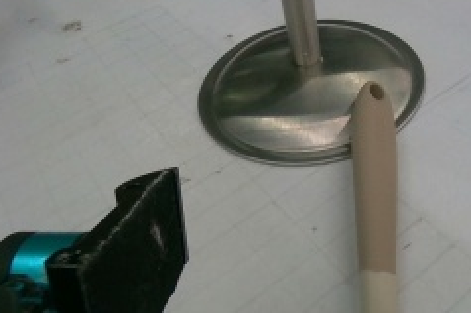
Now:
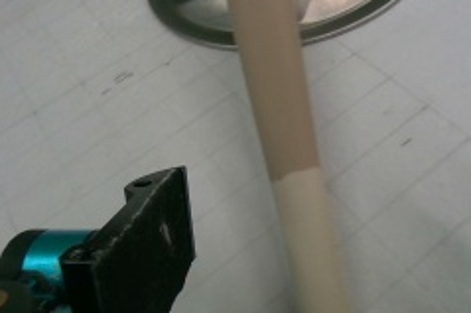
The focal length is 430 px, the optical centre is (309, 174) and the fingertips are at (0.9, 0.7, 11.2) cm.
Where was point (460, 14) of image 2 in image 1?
[445, 145]
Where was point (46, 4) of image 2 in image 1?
[114, 115]
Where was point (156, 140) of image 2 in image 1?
[209, 237]
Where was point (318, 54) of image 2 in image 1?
[337, 172]
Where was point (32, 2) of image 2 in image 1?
[102, 112]
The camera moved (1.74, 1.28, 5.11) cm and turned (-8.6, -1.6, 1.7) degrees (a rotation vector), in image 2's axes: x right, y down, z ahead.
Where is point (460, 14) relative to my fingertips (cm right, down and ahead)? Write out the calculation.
Same point in image 1: (445, 145)
Lens distortion: small
With the camera's turn undone = (445, 145) rotated by (8.6, 1.6, -1.7) degrees = (460, 74)
Parallax in y = 74 - 14 = 60 px
Pixels from centre = 74 - 174 = -100 px
Depth = (focal length · move down - pixels from centre · move ahead) / parallax = (430 · 1.28 - (-100) · 5.11) / 60 = (550.4 - (-511)) / 60 = 1061.4 / 60 = 17.7 cm
Right of the camera = (x - centre x) · depth / focal length = (460 - 309) · 17.7 / 430 = 6.2 cm
Down from the camera = (y - centre y) · depth / focal length = (14 - 174) · 17.7 / 430 = -6.6 cm
From the fingertips = (right, down, depth) - fingertips = (6.2, -6.6, 17.7) - (0.9, 0.7, 11.2) = (5.3, -7.3, 6.5) cm
Between the fingers? no
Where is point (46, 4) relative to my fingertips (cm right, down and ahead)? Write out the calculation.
Same point in image 1: (114, 115)
Lens distortion: small
With the camera's turn undone = (114, 115) rotated by (8.6, 1.6, -1.7) degrees = (120, 54)
Parallax in x = 120 - 46 = 74 px
Pixels from centre = 120 - 309 = -189 px
Depth = (focal length · move right - pixels from centre · move ahead) / parallax = (430 · 1.74 - (-189) · 5.11) / 74 = (748.2 - (-965.79)) / 74 = 1713.99 / 74 = 23.2 cm
Right of the camera ≈ -14.4 cm
Down from the camera ≈ -9.2 cm
From the fingertips = (right, down, depth) - fingertips = (-14.4, -9.2, 23.2) - (0.9, 0.7, 11.2) = (-15.3, -9.9, 12.0) cm
Between the fingers? no
